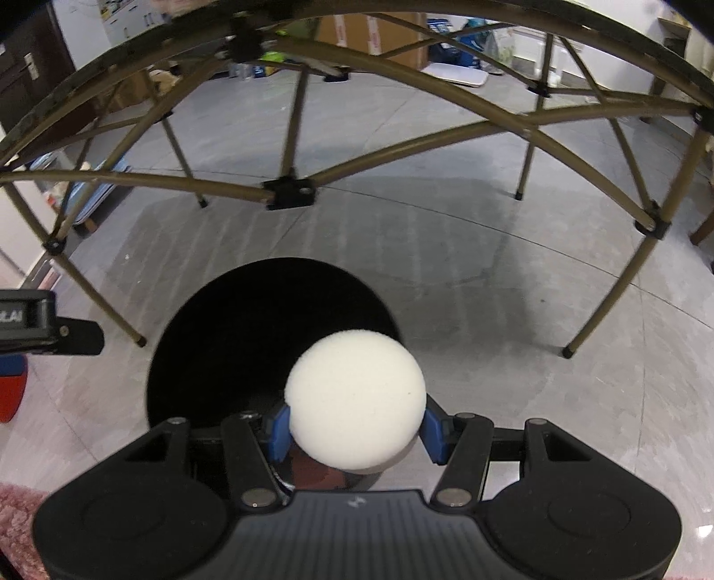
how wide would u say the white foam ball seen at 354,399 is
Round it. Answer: It measures about 2 inches.
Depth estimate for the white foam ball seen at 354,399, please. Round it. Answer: The depth is 4 inches.
